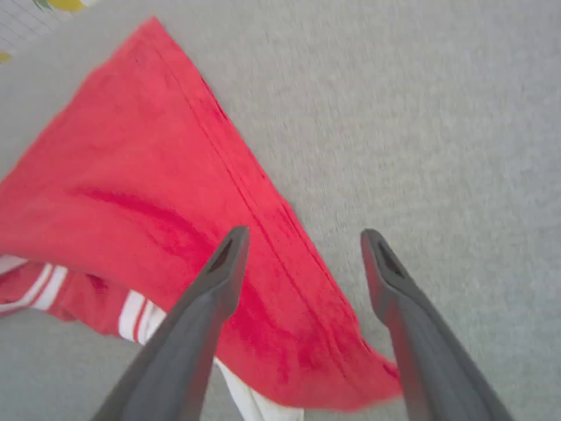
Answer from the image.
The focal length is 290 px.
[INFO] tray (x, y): no tray in this image
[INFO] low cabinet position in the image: low cabinet not found
